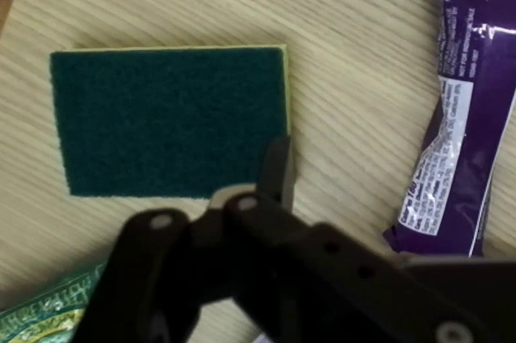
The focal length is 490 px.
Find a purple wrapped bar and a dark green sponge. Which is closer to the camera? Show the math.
Purple wrapped bar: at (495, 62), depth ≈ 18.7 cm
Dark green sponge: at (168, 122), depth ≈ 22.1 cm
Depths: 18.7 < 22.1
Closer: purple wrapped bar
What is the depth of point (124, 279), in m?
0.092
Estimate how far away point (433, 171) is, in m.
0.203
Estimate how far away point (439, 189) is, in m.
0.205
